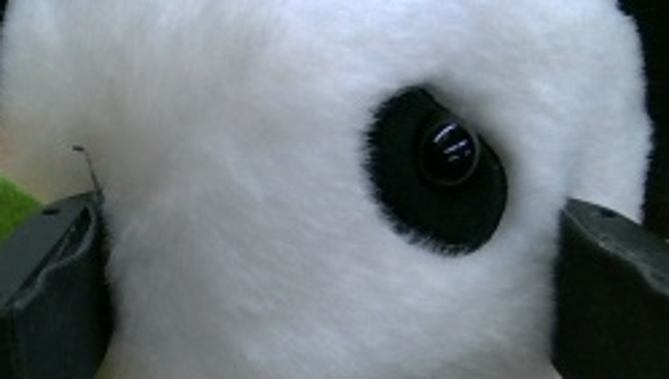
Looking at the point at x=4, y=84 and the point at x=30, y=318, the one further back is the point at x=4, y=84.
From the viewpoint of this photo, the point at x=632, y=272 is 3 inches away.
The point at x=493, y=176 has a depth from the camera of 4 inches.
The camera's distance to the point at x=482, y=133 comes out to 4 inches.
The camera is separated from the point at x=581, y=200 by 4 inches.
Measured from the camera, the point at x=592, y=194 is 4 inches away.
